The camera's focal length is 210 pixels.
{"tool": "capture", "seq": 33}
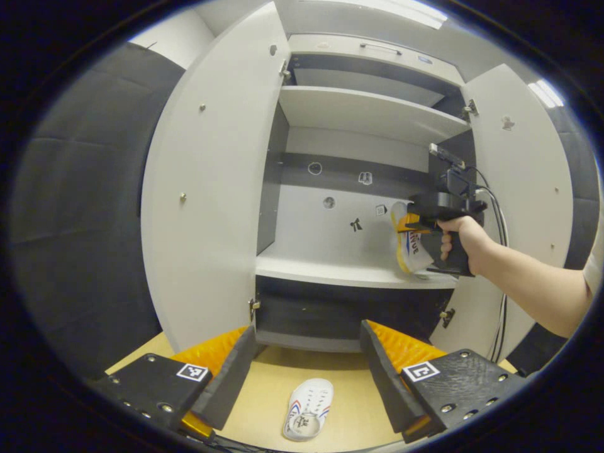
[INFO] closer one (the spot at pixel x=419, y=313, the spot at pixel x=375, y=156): The spot at pixel x=419, y=313
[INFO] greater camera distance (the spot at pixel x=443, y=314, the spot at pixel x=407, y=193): The spot at pixel x=407, y=193
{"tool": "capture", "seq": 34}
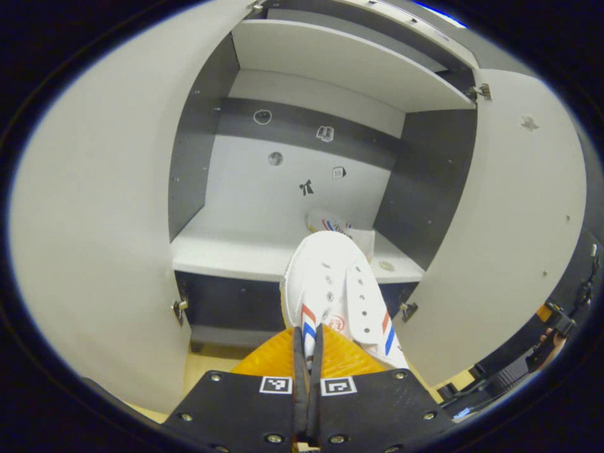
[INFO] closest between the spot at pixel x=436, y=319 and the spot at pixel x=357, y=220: The spot at pixel x=436, y=319
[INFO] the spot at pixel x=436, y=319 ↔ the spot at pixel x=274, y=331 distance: 391 mm
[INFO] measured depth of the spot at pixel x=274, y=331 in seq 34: 370 mm
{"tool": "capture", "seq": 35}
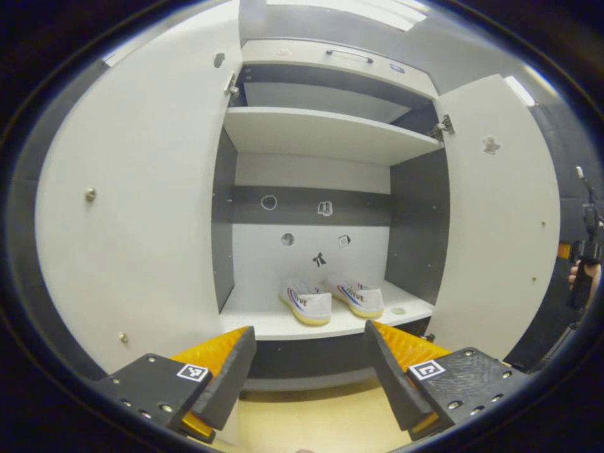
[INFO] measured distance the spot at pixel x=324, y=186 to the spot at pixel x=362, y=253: 281 mm
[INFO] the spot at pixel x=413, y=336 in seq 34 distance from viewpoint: 411 mm
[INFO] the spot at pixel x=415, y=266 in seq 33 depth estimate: 374 mm
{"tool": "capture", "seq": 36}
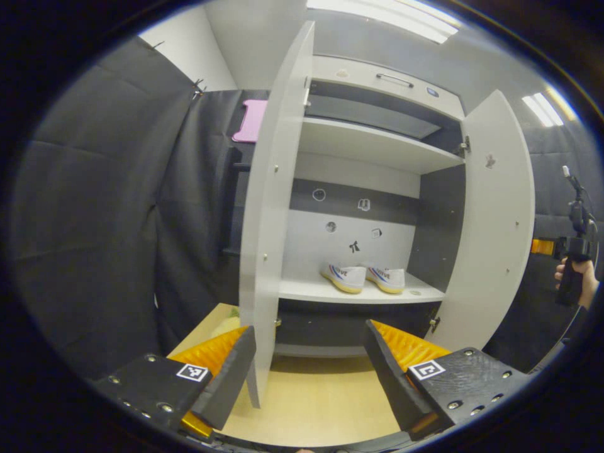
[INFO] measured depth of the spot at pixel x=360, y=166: 723 mm
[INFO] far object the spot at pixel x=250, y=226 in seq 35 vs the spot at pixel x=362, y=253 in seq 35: The spot at pixel x=362, y=253 in seq 35
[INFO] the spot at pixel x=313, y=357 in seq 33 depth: 468 mm
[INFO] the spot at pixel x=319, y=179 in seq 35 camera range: 601 mm
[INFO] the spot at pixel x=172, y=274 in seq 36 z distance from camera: 882 mm
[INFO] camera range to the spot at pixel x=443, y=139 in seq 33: 480 mm
